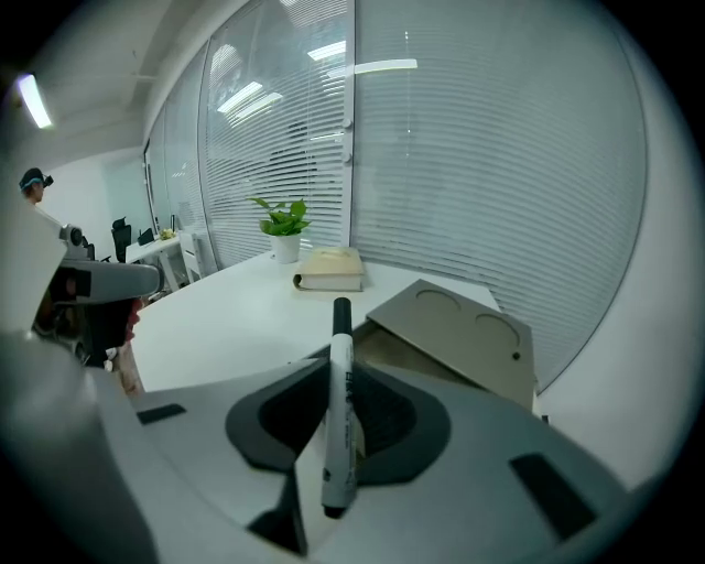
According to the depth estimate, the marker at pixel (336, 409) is 9.3 cm from the camera.
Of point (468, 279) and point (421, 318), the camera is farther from point (468, 279).
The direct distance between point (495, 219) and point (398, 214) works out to 27.9 cm.
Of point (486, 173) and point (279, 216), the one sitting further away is point (279, 216).
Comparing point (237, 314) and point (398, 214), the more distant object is point (398, 214).
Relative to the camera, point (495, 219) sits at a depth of 35.2 cm.
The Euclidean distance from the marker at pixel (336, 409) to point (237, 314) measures 29.3 cm.
